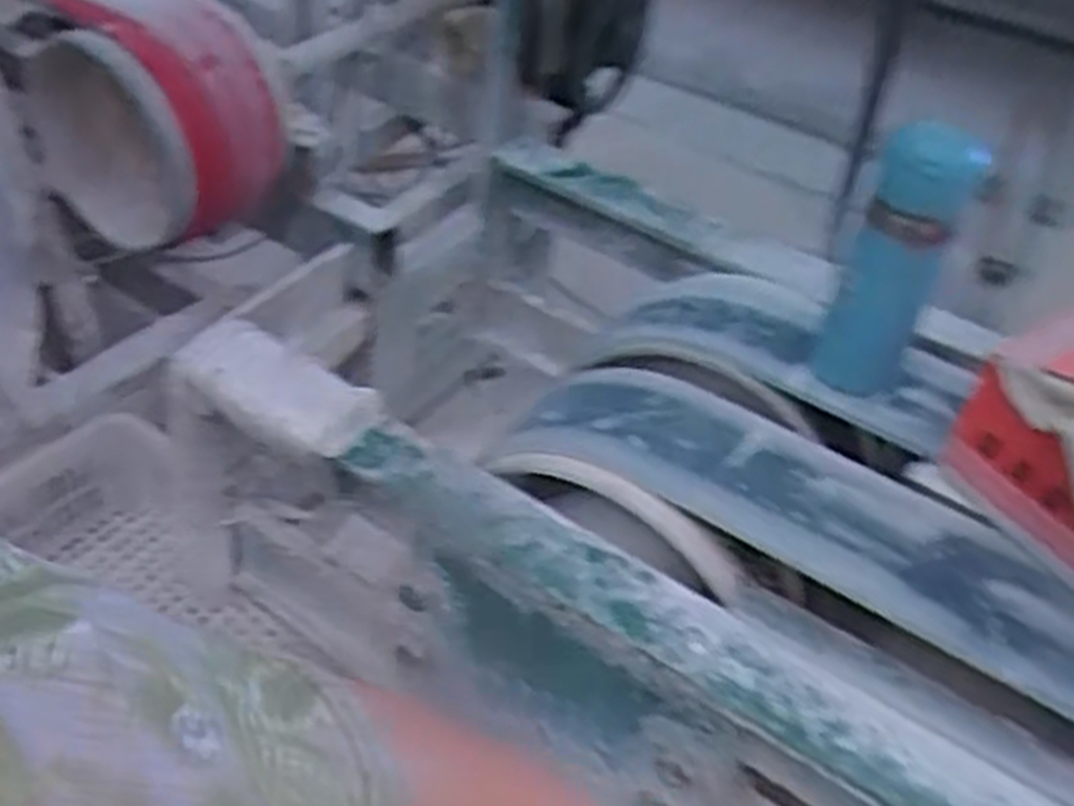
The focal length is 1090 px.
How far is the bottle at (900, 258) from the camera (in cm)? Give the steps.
Edge pixels: (952, 127), (835, 389)
Real size: about 20.9 cm
Size in the image = sqrt((952 - 835)^2 + (389 - 127)^2) = 287 px
Distance = focal length * real size / size in the image = 1090 * 20.9 / 287 = 79.4 cm
